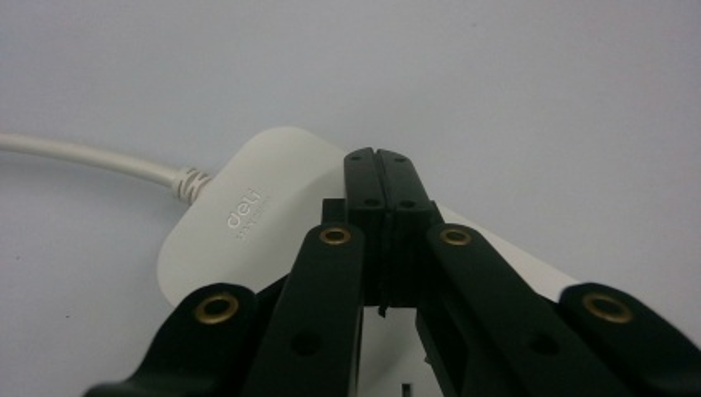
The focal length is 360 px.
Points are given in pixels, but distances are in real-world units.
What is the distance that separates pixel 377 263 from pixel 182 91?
0.134 meters

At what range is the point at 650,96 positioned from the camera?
17.1cm

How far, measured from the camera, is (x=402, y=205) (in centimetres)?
8.8

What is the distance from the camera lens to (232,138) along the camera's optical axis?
15.8cm

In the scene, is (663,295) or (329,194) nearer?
(329,194)

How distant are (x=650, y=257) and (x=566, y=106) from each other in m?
0.074

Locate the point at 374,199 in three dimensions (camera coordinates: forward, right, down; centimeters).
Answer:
(8.8, 0.6, 0.0)

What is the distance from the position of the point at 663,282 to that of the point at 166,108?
22.0 cm

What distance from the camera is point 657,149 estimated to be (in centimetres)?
16.0

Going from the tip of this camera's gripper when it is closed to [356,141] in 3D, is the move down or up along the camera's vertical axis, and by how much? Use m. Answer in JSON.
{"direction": "up", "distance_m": 0.027}

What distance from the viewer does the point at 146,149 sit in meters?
0.156

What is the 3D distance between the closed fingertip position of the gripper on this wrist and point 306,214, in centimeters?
2.4

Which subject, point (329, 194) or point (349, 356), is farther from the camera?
point (329, 194)

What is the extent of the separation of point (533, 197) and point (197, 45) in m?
0.173

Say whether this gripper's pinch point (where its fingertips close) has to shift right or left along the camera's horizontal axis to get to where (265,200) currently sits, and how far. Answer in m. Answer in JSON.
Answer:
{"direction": "left", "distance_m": 0.037}

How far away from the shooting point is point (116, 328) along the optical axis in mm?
125

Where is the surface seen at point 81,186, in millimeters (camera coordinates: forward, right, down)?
(146, -111, -5)

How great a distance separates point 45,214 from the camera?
0.141 m

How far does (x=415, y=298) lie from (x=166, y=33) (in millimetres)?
180

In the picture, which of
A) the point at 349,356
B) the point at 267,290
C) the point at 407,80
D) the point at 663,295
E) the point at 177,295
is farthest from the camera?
the point at 407,80

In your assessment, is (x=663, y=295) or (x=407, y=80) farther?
(x=407, y=80)

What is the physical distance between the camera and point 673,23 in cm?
19.0

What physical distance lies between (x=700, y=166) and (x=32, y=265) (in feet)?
0.907

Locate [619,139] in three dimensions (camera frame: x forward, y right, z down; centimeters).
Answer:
(16.1, 12.2, -2.7)

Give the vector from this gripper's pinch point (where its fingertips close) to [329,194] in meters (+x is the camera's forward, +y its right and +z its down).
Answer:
(0.001, -0.016, -0.003)

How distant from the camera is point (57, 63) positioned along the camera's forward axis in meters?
0.173

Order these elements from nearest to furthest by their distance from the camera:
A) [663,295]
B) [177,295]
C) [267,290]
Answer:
1. [267,290]
2. [177,295]
3. [663,295]
